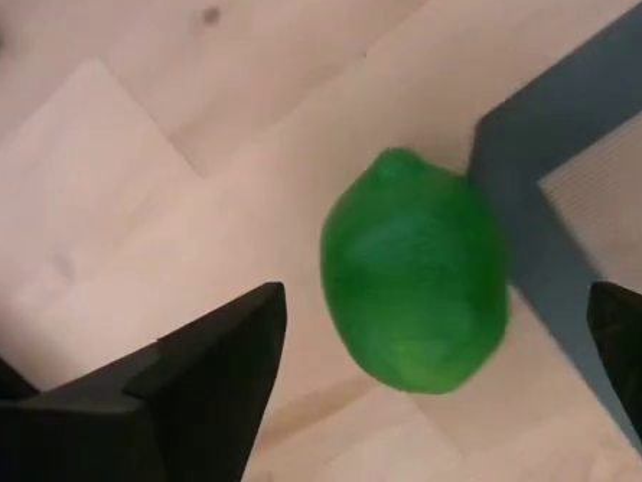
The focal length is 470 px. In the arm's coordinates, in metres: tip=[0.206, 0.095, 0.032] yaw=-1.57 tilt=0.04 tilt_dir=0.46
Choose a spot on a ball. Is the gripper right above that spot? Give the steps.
Ball: at (416, 269)
Going straight down, the gripper lands at: (435, 302)
Gap right in the image ≈ -0.004 m
Gap up in the image ≈ 0.008 m
Image right, in the arm's axes = (cos(yaw), sin(yaw)) = (cos(-1.57), sin(-1.57)) = (0.001, -1.000)
Image up, in the arm's axes = (-sin(yaw), cos(yaw)) = (1.000, 0.001)
Move = gap right × image right + gap up × image up = -0.004 × (0.001, -1.000) + 0.008 × (1.000, 0.001) = (0.008, 0.004) m
Target = tip + move = (0.206, 0.095) + (0.008, 0.004) = (0.214, 0.099) m
Distance to move = √(0.008² + 0.004²) = 0.009 m
Lined up (within 0.02 m)? 0.009 < 0.02, so yes
